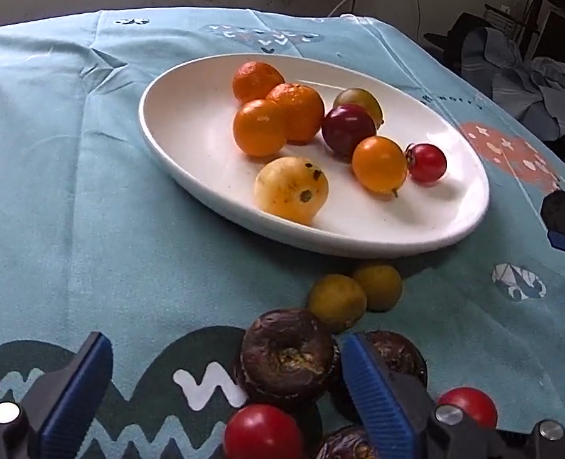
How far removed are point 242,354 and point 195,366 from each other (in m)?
0.02

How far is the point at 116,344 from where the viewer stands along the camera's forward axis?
0.479 feet

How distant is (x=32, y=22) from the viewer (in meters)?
0.45

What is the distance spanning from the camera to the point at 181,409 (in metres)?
0.14

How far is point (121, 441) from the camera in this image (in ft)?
0.39

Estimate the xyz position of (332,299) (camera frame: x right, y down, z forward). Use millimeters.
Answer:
(23, 31, 170)

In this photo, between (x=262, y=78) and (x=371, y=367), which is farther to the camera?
(x=262, y=78)

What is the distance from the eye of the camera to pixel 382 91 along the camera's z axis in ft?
1.15

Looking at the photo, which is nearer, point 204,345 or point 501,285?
point 204,345

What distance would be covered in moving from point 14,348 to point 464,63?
1227 mm

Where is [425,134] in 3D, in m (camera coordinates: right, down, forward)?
(0.130, -0.084, 0.322)

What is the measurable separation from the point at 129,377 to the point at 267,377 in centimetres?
5.5

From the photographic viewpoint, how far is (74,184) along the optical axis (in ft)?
0.68

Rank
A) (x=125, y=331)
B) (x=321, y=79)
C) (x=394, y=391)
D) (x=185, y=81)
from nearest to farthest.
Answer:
1. (x=394, y=391)
2. (x=125, y=331)
3. (x=185, y=81)
4. (x=321, y=79)

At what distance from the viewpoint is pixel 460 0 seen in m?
1.15

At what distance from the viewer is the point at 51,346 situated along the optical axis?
0.14 meters

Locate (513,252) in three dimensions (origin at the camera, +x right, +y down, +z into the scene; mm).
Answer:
(169, 16, 243)

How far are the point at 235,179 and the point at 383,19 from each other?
1.18m

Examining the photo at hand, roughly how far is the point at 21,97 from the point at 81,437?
299 mm

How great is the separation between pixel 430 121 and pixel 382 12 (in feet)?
3.36

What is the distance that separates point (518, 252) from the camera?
244mm

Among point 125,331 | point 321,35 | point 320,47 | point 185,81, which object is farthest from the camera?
point 321,35
